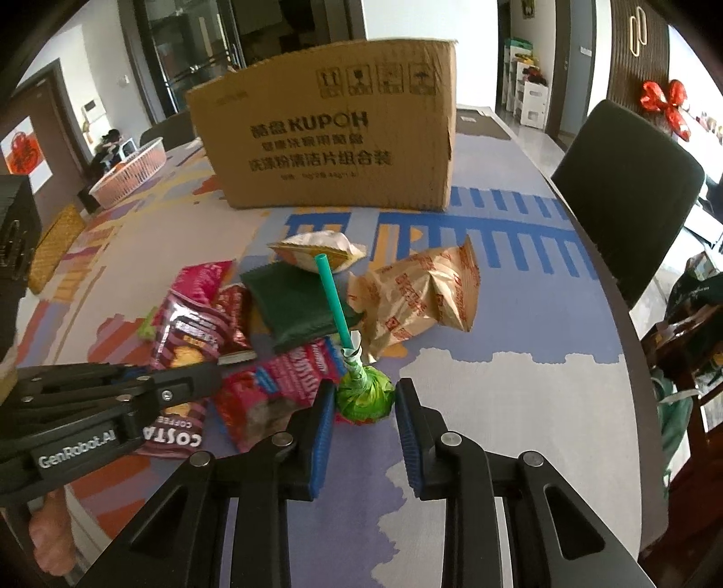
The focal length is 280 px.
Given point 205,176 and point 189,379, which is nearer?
point 189,379

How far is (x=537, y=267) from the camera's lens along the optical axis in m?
0.183

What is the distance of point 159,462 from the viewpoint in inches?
4.92

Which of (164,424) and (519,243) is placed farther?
(519,243)

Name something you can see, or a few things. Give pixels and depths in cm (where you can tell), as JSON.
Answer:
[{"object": "pink basket", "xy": [131, 177]}, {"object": "black chair", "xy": [628, 190]}, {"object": "lollipop", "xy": [364, 394], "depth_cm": 10.8}, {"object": "pink-red packet", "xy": [280, 385], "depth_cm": 13.6}, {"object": "Costa packet", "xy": [185, 339], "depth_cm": 13.0}]

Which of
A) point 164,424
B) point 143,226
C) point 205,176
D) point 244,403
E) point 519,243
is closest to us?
point 164,424

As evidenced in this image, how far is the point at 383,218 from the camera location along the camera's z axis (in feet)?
0.758

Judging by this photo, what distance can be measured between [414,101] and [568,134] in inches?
144.74

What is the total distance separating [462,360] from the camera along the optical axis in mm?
151

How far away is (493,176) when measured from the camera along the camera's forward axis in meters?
0.264

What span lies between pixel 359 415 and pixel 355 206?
193 mm

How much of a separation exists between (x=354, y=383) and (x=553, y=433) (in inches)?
4.51

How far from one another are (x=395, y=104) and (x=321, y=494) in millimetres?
239

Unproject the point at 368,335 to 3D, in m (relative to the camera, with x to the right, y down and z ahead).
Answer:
(0.002, 0.013, 0.148)

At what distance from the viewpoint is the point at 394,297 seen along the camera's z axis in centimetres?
14.2

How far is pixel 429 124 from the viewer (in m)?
0.160

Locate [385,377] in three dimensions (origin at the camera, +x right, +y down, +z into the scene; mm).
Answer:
(8, 28, 117)

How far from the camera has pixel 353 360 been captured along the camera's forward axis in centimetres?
10.2
